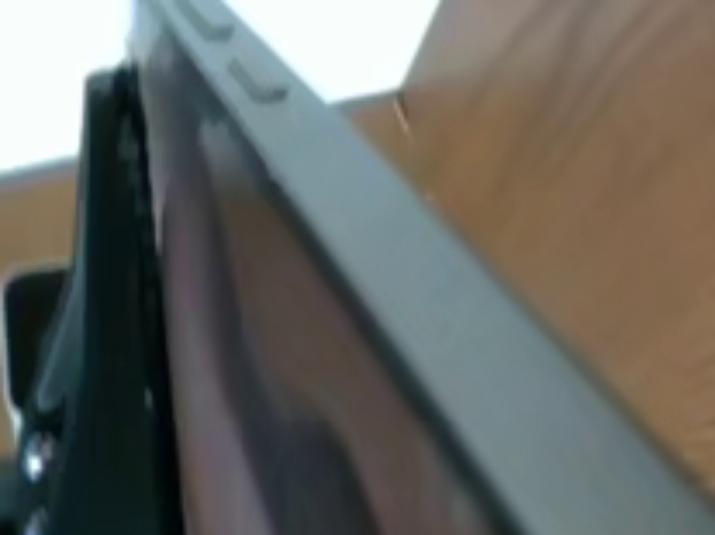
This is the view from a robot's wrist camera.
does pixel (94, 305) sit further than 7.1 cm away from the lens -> yes
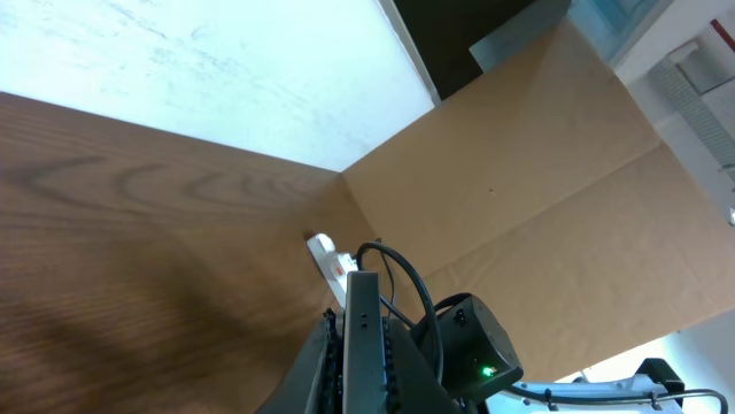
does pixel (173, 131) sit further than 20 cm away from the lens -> yes
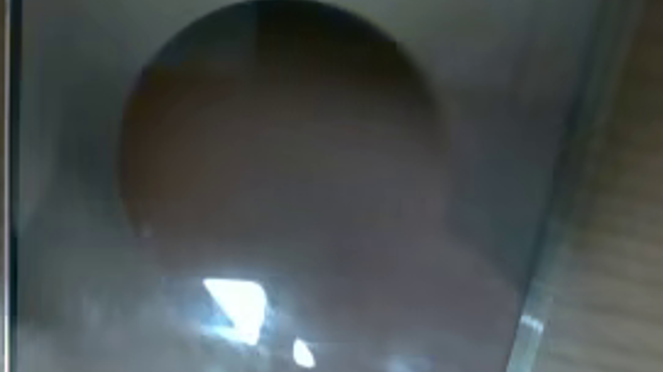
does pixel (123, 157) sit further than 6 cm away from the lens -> yes
